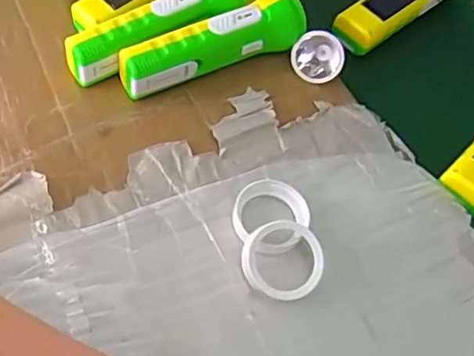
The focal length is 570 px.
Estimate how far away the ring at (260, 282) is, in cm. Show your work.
Opposite edges: (240, 260), (324, 260)
Physical size ≈ 5.6 cm
Size in pixels = 324 - 240 = 84 px
Distance from the camera = focal length * physical size / size in pixels = 570 * 5.6 / 84 = 38.0 cm
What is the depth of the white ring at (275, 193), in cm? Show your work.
Opposite edges: (231, 216), (310, 216)
Physical size ≈ 5.7 cm
Size in pixels = 310 - 231 = 79 px
Distance from the camera = focal length * physical size / size in pixels = 570 * 5.7 / 79 = 41.1 cm
